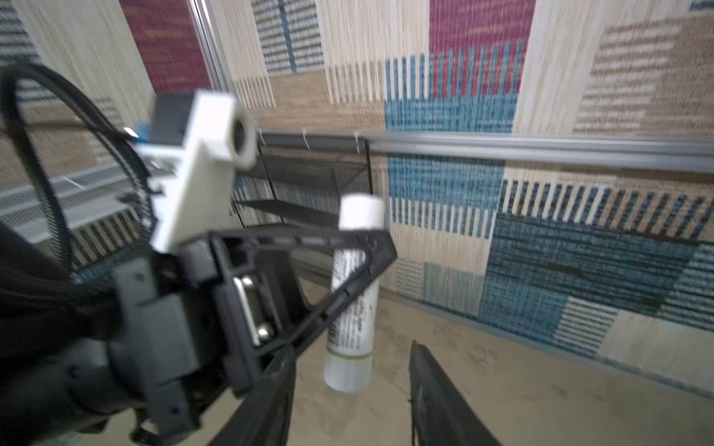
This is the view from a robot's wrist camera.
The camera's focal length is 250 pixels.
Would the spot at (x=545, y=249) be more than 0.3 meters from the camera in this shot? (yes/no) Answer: Yes
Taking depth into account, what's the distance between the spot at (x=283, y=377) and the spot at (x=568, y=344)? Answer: It comes to 0.65 meters.
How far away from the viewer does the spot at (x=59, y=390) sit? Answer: Roughly 0.11 meters.
